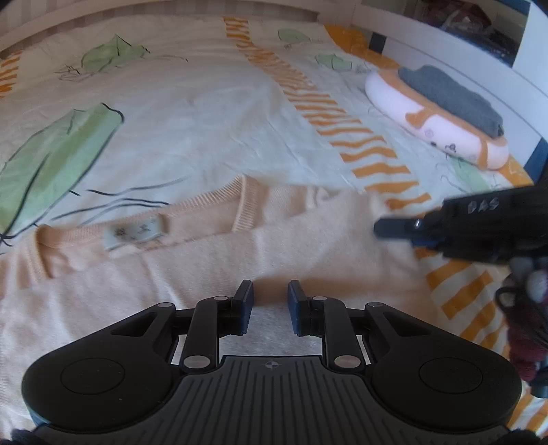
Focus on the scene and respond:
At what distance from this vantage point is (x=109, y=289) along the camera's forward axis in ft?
0.47

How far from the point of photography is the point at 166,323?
0.263ft

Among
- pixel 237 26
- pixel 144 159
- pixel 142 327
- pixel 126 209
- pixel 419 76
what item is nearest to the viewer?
pixel 142 327

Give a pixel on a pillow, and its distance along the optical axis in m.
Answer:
[393, 99], 0.393 m

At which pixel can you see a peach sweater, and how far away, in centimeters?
(260, 246), 18.2 centimeters

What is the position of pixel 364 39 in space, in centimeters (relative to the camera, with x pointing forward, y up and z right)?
(79.7, 79.1, 38.6)

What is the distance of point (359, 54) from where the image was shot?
729mm

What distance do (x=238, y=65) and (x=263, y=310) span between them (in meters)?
0.56

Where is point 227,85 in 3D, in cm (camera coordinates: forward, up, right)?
(39.2, 25.1, -7.7)

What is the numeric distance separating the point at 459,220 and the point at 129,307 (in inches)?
8.23

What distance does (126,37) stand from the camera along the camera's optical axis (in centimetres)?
54.3

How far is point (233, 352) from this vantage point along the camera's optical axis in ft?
0.43

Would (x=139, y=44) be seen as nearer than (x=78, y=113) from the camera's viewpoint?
No

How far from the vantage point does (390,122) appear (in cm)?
40.0

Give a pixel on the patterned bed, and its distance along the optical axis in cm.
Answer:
[212, 113], 31.3 cm

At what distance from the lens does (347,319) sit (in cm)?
8.4

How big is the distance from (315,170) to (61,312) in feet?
0.87

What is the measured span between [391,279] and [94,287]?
0.21 m

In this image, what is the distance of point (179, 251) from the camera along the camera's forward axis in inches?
6.62

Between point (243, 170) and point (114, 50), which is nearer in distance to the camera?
point (243, 170)
